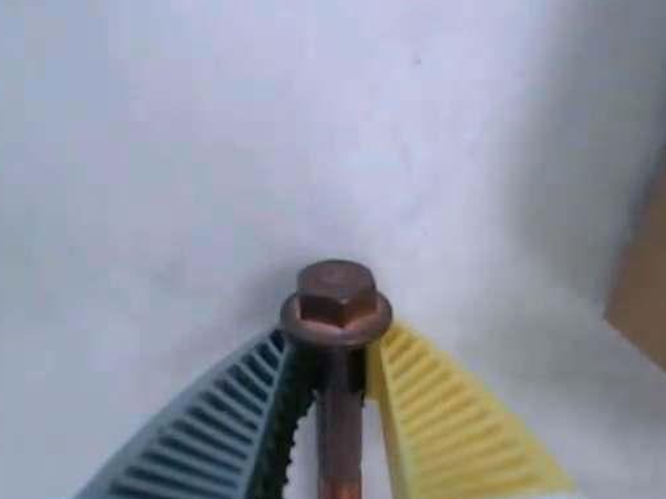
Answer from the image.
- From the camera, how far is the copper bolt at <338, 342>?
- 108mm
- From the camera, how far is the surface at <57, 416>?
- 139mm
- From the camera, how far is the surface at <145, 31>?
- 121mm
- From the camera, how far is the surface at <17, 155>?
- 127mm
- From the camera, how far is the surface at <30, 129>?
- 126mm
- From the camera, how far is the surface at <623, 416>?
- 134mm
